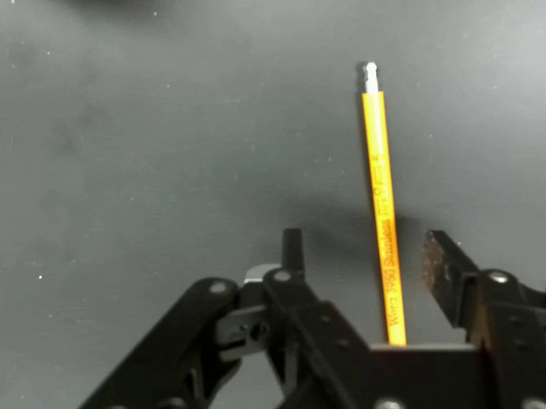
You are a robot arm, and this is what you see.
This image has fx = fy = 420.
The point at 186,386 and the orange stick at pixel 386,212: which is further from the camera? The orange stick at pixel 386,212
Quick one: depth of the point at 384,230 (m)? 0.18 m
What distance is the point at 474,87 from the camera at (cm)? 16 cm
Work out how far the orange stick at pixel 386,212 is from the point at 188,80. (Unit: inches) 4 in
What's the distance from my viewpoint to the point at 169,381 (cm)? 8 cm
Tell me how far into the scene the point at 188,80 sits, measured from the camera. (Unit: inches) 7 in
